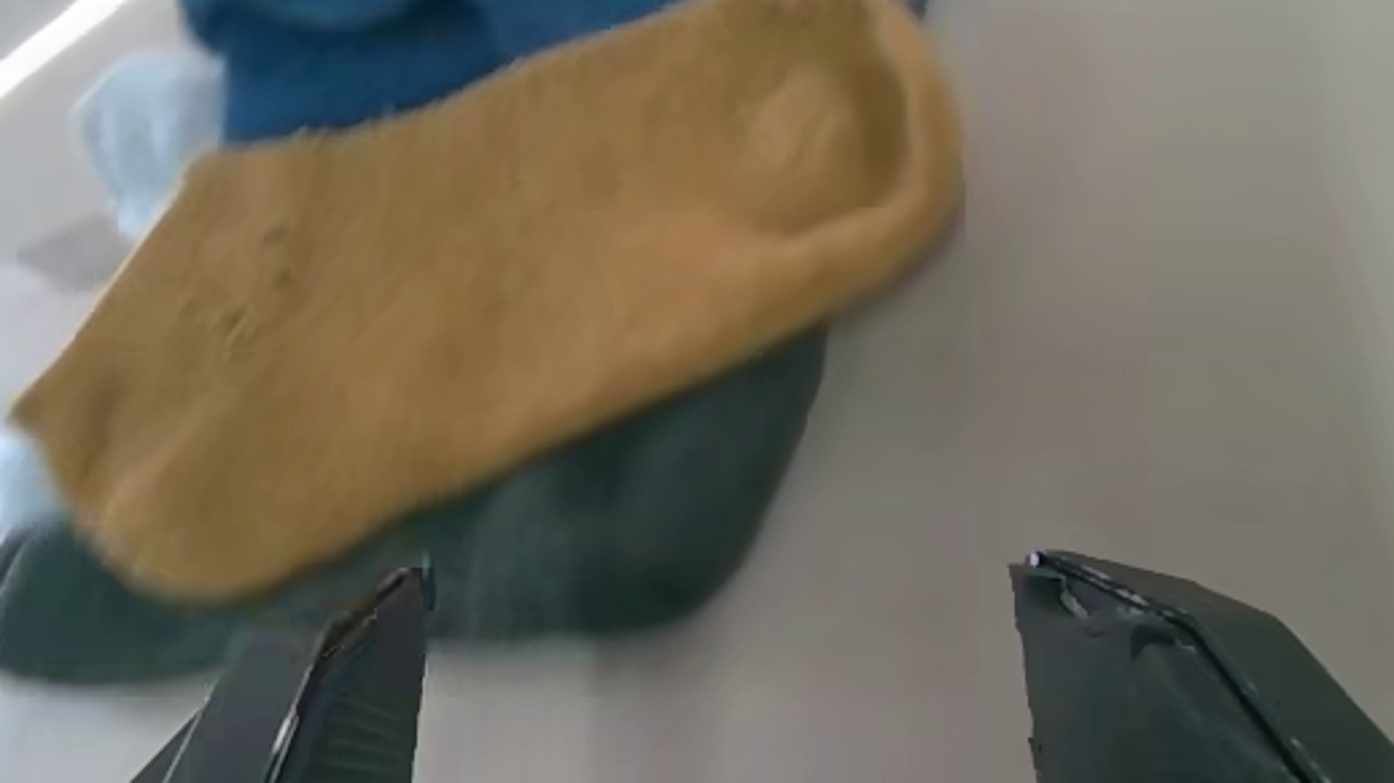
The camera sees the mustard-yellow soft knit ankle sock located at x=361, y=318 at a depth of 19.3 centimetres.
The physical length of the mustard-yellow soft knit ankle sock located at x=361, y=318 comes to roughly 17.6 centimetres.
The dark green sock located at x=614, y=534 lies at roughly 16.0 centimetres from the camera.
